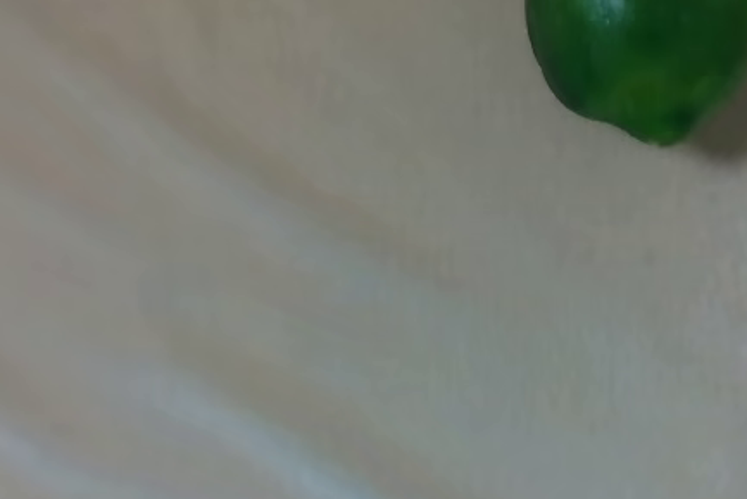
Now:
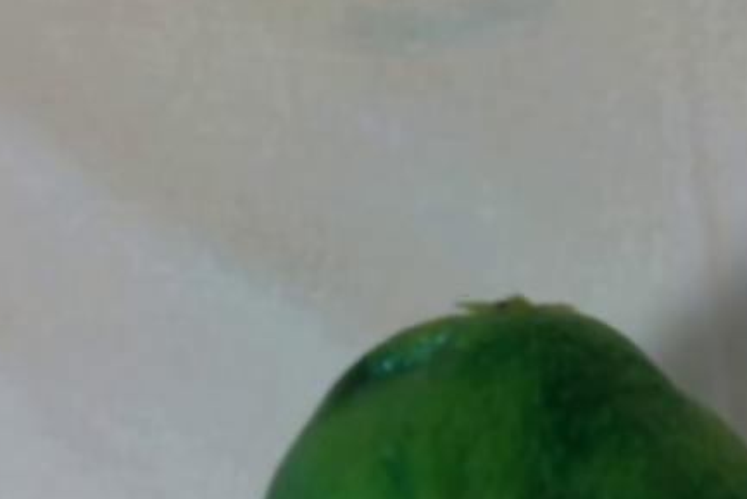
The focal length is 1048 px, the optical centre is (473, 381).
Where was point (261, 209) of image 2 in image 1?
out of view
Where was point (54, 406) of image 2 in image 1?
[335, 12]
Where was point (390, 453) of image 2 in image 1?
out of view
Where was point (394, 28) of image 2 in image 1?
out of view
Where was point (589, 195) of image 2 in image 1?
out of view
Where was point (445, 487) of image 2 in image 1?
out of view
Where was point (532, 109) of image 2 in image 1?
out of view
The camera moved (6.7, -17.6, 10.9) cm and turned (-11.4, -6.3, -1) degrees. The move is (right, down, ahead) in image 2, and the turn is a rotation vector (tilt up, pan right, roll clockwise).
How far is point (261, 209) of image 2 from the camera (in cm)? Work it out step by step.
Match in image 1: out of view, so can't triangulate
Depth ~ 16.7 cm
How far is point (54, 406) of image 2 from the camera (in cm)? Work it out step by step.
Match in image 1: (335, 12)
Lens distortion: small
Without the rotation = (335, 12) rotated by (11.4, 6.3, 1) degrees = (453, -241)
Disparity in y = -241 - 406 = -647 px
Pixels from centre = -241 - 381 = -622 px
Depth = (focal length * move down - pixels from centre * move ahead) / disparity = (1048 * (-17.6) - (-622) * 10.9) / (-647) = (-18444.8 - (-6779.8)) / (-647) = -11665 / (-647) = 18.0 cm
